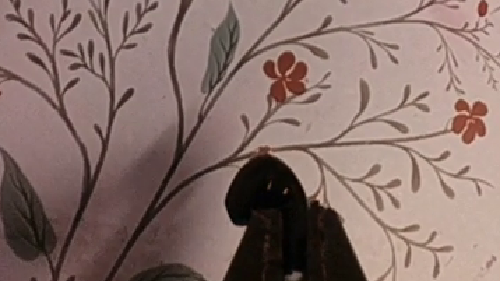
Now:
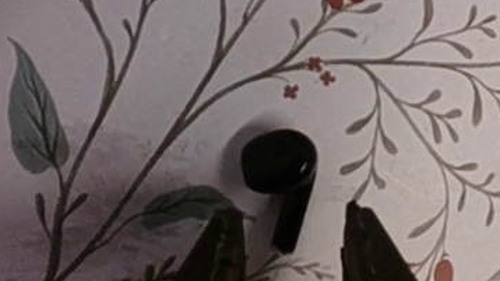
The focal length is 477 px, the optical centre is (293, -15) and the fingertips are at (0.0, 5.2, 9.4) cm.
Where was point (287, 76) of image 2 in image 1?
[240, 164]
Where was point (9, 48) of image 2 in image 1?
out of view
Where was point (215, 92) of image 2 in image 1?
[179, 183]
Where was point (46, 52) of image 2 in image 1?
[29, 155]
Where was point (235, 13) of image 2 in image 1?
[191, 113]
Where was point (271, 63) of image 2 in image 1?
[226, 154]
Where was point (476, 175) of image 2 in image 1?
[420, 235]
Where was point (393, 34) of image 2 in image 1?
[333, 119]
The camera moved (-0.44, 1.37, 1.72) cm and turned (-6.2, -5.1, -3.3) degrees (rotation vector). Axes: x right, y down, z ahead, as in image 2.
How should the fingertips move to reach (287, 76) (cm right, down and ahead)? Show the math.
Match in image 1: (240, 164)
Lens distortion: too large to triangulate
Estimated depth ≈ 12.0 cm
Right of the camera = (x - centre x) × depth / focal length = (287 - 293) × 12.0 / 477 = -0.2 cm
Down from the camera = (y - centre y) × depth / focal length = (76 - (-15)) × 12.0 / 477 = 2.3 cm
From the fingertips = (right, down, depth) - fingertips = (-0.2, 2.3, 12.0) - (0.0, 5.2, 9.4) = (-0.2, -2.9, 2.6) cm
Between the fingers? no
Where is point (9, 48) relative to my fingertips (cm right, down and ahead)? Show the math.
Match in image 1: out of view, so can't triangulate
Estimated depth ≈ 10.1 cm
Right of the camera ≈ -6.9 cm
Down from the camera ≈ 1.5 cm
From the fingertips = (right, down, depth) - fingertips = (-6.9, 1.5, 10.1) - (0.0, 5.2, 9.4) = (-6.9, -3.7, 0.7) cm
Between the fingers? no
